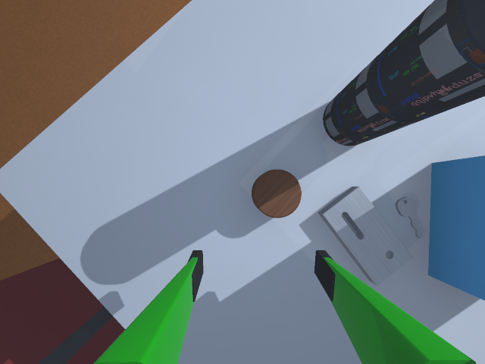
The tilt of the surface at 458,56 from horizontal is 90°.
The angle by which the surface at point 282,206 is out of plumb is 90°.
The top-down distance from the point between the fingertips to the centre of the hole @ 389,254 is 13 centimetres.
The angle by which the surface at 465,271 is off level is 90°.
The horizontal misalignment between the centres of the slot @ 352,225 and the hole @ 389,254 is 4 centimetres.
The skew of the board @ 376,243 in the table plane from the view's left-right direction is 53°.
